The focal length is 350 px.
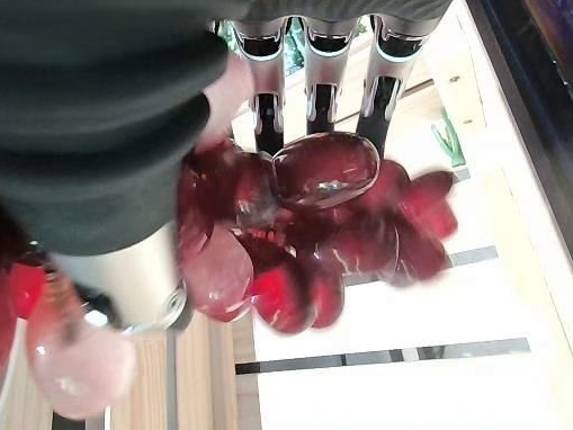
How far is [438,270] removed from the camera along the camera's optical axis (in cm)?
13.2

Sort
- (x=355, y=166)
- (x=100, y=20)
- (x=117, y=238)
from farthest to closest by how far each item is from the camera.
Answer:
(x=355, y=166)
(x=117, y=238)
(x=100, y=20)

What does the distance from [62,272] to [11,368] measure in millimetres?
41

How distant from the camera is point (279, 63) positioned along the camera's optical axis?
14.0 cm

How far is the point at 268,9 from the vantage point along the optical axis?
0.229 feet

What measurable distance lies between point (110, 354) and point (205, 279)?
30 mm

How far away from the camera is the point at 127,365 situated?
3.89 inches

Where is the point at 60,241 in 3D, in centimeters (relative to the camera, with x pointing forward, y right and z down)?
(6.5, -4.0, 0.5)

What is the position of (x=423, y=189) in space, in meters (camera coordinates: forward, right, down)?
(0.137, 0.053, -0.010)

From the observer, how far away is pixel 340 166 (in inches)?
4.75

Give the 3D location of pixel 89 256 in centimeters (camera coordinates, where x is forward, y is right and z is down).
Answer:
(7.0, -3.7, 0.8)

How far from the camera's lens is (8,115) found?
1.72 inches

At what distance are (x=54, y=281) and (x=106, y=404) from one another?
39mm

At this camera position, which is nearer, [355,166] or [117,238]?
[117,238]

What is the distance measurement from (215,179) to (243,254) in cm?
2.6

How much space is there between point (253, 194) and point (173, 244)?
0.133 ft

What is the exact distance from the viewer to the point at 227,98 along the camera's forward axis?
9.3 centimetres

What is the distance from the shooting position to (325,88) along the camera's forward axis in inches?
5.27

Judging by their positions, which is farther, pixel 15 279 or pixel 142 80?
pixel 15 279

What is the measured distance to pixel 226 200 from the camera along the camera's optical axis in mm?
113

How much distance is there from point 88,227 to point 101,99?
0.028m

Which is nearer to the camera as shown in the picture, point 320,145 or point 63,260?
point 63,260

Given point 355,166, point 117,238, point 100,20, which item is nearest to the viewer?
point 100,20
